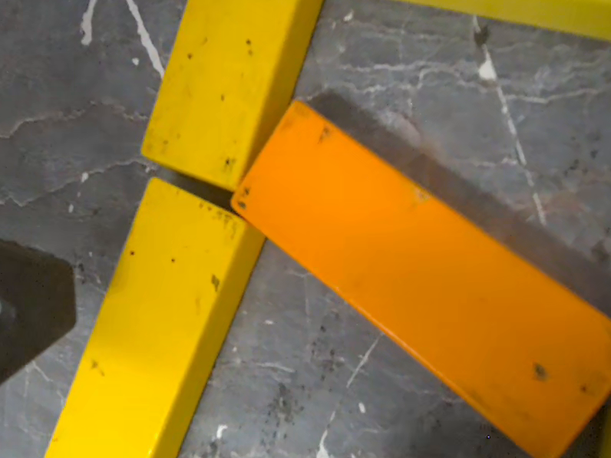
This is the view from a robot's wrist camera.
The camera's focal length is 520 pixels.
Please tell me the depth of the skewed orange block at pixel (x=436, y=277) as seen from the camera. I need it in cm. 10.7 centimetres
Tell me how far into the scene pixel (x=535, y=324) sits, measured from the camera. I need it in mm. 99 millimetres
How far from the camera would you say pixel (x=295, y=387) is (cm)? 12.7 centimetres
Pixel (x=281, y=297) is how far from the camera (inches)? 5.2 inches
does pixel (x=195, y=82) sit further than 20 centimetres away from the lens no
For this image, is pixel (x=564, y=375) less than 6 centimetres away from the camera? no
